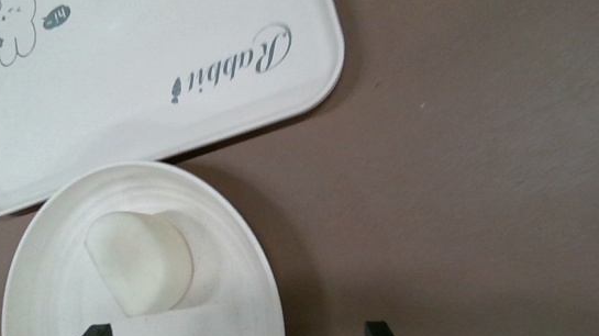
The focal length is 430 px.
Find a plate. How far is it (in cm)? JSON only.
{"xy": [45, 282], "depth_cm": 28.5}
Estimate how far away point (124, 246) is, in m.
0.228
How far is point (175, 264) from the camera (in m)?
0.239
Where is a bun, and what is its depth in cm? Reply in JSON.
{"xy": [142, 260], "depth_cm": 22.7}
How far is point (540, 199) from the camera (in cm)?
19.5
